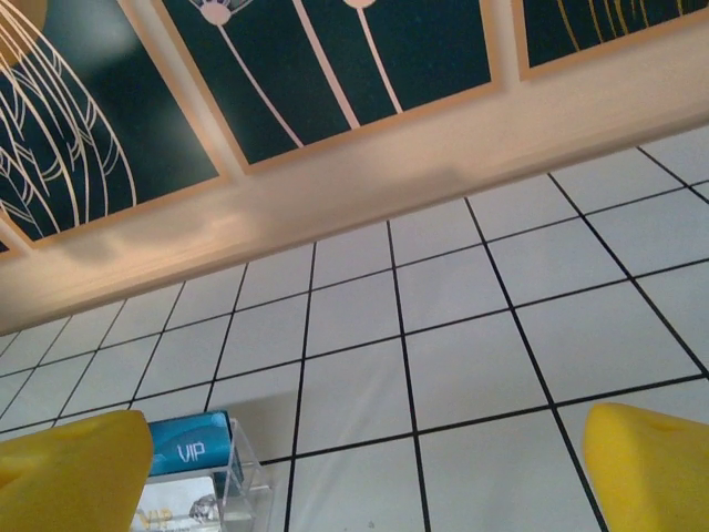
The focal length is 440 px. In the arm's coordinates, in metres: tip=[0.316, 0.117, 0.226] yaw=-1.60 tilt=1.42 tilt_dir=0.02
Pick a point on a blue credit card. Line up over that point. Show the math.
Blue credit card: at (191, 442)
Where the gripper would land: below the image
Error right in the image ≈ -0.178 m
Error up in the image ≈ 0.122 m
Image right, in the arm's axes = (cos(yaw), sin(yaw)) = (cos(-1.60), sin(-1.60)) = (-0.029, -1.000)
Image up, in the arm's axes = (-sin(yaw), cos(yaw)) = (1.000, -0.029)
Move = error right × image right + error up × image up = -0.178 × (-0.029, -1.000) + 0.122 × (1.000, -0.029) = (0.127, 0.174) m
Target = tip + move = (0.316, 0.117) + (0.127, 0.174) = (0.443, 0.291) m
Distance to move = √(0.127² + 0.174²) = 0.215 m
Lined up before the move (within 0.02 m)? 0.215 ≥ 0.02, so no
